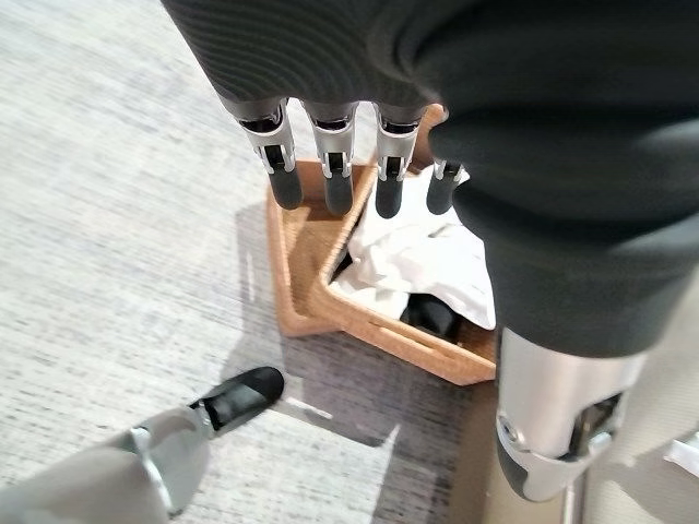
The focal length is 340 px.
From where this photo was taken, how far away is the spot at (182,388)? 50.5 centimeters
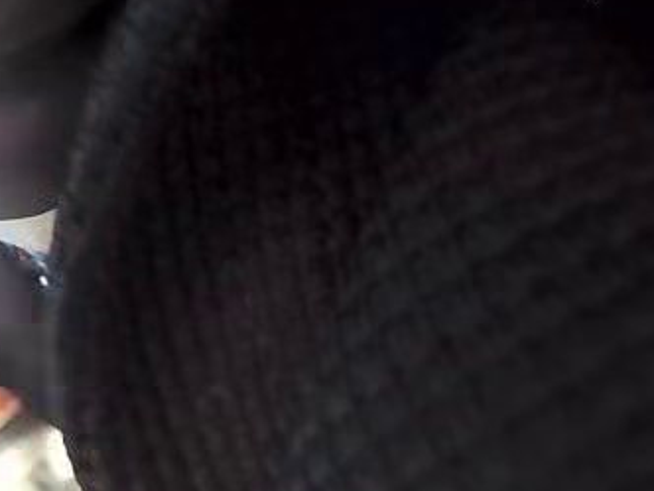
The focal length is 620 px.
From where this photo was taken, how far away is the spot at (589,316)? 5.4 centimeters
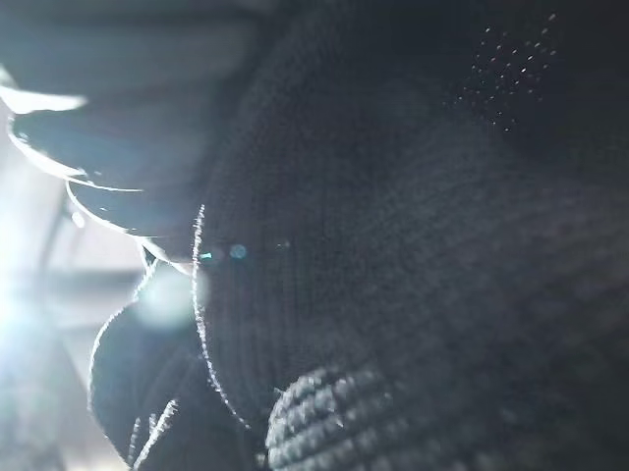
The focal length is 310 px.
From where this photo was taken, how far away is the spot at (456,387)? 3.7 centimeters
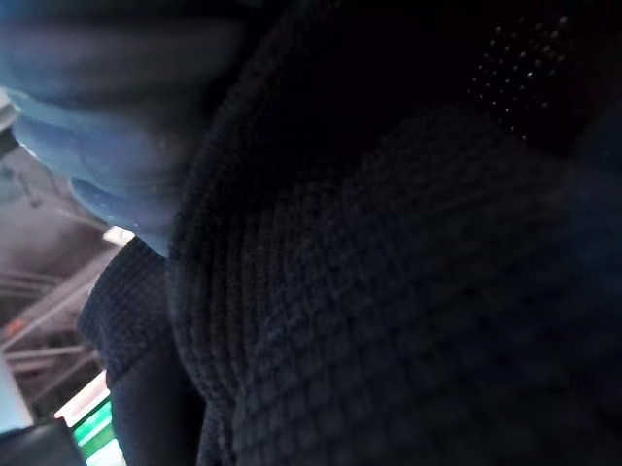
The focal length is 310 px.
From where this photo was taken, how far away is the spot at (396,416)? 3.9 centimeters
